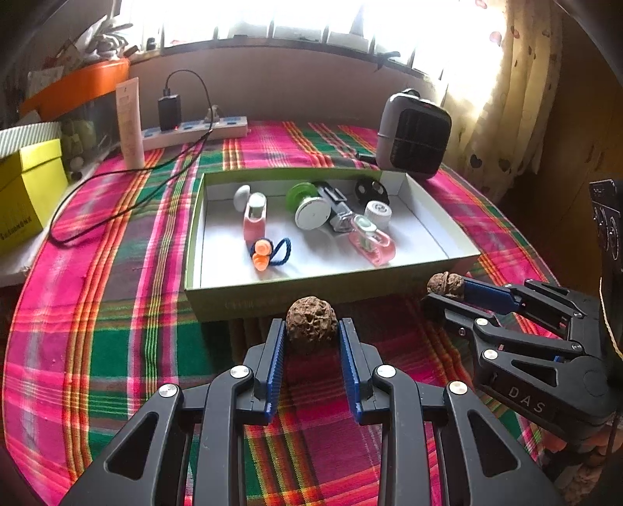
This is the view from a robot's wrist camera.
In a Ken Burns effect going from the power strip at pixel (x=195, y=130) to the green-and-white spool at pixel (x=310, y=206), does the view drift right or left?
Right
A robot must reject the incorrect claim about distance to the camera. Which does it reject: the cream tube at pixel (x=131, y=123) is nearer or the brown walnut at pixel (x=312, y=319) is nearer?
The cream tube is nearer
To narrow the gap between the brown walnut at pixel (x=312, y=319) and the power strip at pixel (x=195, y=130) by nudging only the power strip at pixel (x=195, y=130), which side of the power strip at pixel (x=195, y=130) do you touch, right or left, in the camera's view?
Left
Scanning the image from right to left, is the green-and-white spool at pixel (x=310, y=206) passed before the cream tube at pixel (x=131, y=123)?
Yes
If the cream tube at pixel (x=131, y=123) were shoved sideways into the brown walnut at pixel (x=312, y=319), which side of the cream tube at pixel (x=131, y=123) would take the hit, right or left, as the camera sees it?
Right
